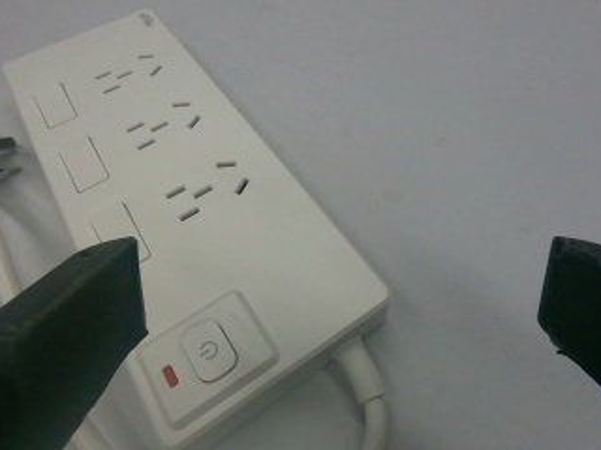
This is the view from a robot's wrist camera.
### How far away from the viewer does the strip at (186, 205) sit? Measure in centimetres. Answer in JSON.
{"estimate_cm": 16}

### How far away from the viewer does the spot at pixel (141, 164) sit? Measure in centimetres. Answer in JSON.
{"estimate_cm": 17}

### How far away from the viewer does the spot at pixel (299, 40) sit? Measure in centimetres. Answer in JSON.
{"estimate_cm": 25}

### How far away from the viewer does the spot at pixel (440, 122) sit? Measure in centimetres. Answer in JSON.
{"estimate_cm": 21}

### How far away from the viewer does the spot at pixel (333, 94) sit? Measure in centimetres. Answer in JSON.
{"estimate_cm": 23}

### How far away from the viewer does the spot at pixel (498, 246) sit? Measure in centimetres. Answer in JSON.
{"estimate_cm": 17}

